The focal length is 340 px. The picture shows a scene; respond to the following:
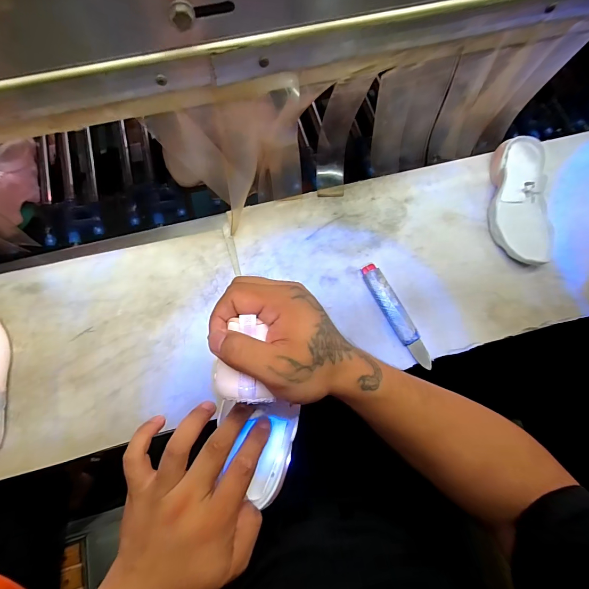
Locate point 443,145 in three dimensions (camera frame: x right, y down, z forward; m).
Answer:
(0.239, -0.240, 0.542)

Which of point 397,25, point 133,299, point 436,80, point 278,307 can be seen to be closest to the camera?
point 278,307

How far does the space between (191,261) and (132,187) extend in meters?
0.210

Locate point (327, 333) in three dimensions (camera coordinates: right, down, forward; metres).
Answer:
(0.025, 0.029, 0.258)

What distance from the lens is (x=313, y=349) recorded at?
0.805ft

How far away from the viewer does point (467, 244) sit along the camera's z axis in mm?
504

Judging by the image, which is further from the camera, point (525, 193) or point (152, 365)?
point (525, 193)

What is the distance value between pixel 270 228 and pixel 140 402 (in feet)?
0.995

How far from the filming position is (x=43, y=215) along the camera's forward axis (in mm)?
562

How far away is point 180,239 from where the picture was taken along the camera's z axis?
51.2 cm

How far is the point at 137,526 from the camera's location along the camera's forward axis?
0.270 meters

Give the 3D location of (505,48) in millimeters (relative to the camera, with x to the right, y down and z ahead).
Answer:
(242, -282, 387)

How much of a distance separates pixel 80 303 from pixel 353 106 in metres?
0.453

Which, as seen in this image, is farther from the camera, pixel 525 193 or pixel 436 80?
pixel 525 193

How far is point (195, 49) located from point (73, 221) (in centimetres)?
39.8

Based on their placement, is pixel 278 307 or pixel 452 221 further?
pixel 452 221

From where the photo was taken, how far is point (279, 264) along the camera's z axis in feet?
1.625

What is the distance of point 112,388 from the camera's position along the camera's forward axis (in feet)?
1.454

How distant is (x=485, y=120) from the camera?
500 mm

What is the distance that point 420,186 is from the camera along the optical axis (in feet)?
1.770

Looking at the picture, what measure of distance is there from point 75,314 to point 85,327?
0.023 m

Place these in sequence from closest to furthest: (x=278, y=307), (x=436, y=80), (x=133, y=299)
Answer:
(x=278, y=307), (x=436, y=80), (x=133, y=299)

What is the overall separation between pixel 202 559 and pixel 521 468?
266 millimetres
